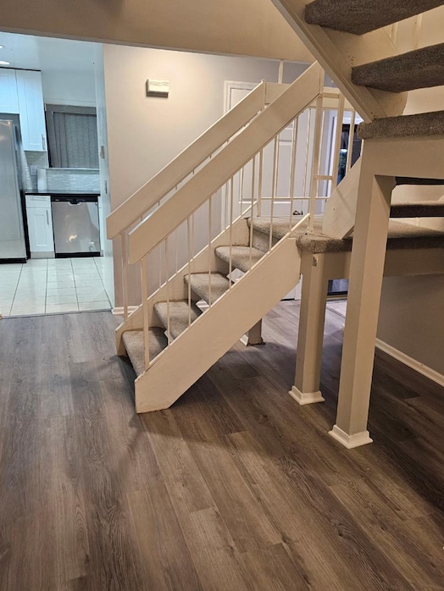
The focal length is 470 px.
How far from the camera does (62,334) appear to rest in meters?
3.67

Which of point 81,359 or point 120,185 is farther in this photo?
point 120,185

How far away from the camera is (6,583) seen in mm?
1503

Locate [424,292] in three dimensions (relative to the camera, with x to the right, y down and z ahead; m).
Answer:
(1.35, -0.02, 3.11)

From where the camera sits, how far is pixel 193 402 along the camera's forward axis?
2686mm

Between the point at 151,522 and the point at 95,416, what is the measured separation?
2.85 feet

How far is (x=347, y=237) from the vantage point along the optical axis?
8.21 ft

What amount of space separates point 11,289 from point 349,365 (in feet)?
13.0

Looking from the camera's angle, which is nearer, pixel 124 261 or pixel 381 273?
pixel 381 273

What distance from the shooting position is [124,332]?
3.20 meters

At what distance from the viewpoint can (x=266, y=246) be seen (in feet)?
9.49

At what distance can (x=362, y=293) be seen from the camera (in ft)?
6.87

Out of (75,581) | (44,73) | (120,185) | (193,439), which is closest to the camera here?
(75,581)

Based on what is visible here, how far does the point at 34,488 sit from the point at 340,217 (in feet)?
6.29

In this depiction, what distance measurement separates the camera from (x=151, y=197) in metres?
3.01

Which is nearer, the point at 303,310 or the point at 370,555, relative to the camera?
the point at 370,555

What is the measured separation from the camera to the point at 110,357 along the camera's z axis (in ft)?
10.7

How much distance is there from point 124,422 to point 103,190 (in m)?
2.74

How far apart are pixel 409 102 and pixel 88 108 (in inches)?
208

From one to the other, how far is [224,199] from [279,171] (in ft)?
2.00

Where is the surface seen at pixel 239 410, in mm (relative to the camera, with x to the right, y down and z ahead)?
(97, 638, 2605)

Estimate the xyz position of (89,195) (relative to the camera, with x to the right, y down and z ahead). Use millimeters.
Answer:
(-1803, -1364, 6486)

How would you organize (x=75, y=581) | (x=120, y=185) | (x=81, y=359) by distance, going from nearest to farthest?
(x=75, y=581)
(x=81, y=359)
(x=120, y=185)
